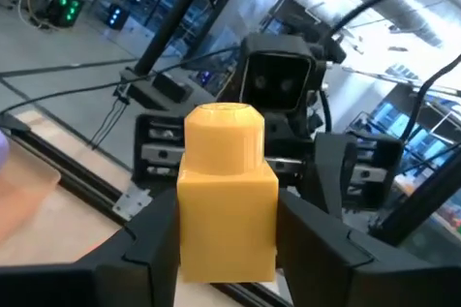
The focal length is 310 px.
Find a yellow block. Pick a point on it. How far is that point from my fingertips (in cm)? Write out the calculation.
Where the fingertips would meet: pixel (226, 199), depth ≈ 11.0 cm
Yellow block: pixel (228, 181), depth ≈ 9.6 cm
Forward = object depth - fingertip depth = 9.6 - 11.0 = -1.4 cm
Right of the fingertips ≈ -0.1 cm
Down from the fingertips ≈ -0.8 cm
Total distance = √(forward² + right² + down²) = √((-1.4)² + (-0.1)² + (-0.8)²) = 1.6 cm
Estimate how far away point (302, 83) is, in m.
0.218
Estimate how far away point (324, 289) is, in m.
0.069
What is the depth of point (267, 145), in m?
0.220
